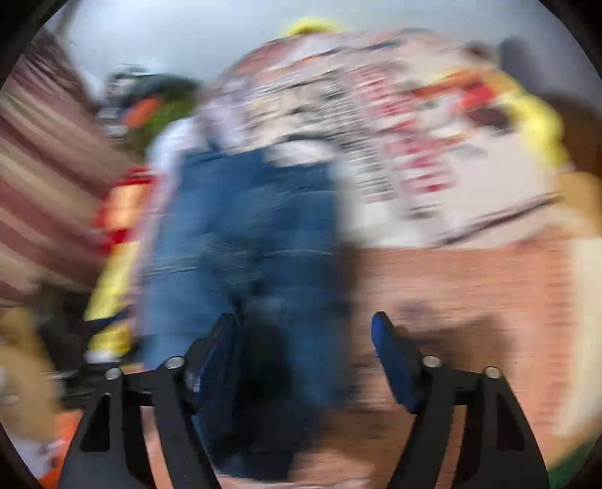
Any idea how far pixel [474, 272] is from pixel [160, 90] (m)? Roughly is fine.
roughly 1.81m
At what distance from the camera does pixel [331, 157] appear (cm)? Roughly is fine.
The depth is 22cm.
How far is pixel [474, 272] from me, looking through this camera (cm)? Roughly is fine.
It's about 14cm away.
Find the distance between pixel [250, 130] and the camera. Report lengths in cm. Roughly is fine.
Its depth is about 33cm.
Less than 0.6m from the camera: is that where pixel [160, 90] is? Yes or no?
No.
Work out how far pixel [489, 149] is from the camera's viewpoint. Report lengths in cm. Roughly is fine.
The depth is 16cm.
